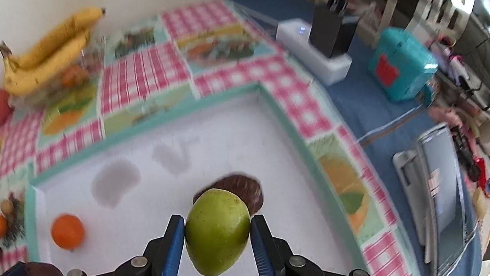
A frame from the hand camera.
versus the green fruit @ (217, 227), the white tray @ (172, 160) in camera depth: farther
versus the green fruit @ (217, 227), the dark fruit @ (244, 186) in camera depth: farther
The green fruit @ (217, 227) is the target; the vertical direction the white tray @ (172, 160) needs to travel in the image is down.
